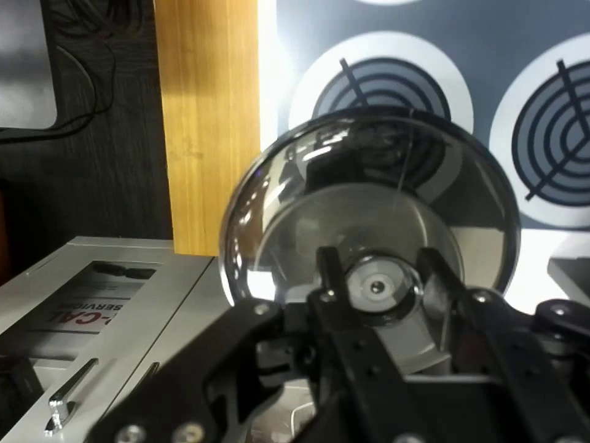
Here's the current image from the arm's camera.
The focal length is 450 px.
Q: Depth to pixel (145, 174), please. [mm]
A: Pixel (145, 174) appears at a camera distance of 1237 millimetres.
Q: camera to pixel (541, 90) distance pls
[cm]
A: Measured from the camera, pixel (541, 90) is 27.0 centimetres away.
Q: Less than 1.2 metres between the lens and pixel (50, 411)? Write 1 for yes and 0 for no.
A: 1
